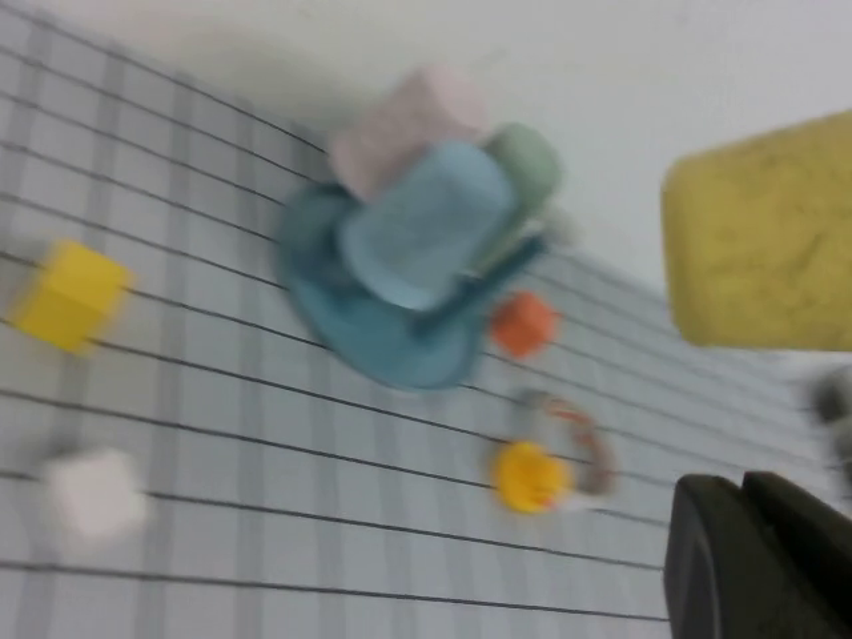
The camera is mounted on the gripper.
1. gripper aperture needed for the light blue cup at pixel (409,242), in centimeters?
~6.1 cm
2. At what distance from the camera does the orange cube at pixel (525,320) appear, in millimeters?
~599 mm
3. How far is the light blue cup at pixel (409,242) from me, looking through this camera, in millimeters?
~439 mm
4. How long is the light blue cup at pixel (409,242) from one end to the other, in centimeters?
~10.1 cm
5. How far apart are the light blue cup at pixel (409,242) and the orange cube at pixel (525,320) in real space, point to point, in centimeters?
~18.4 cm
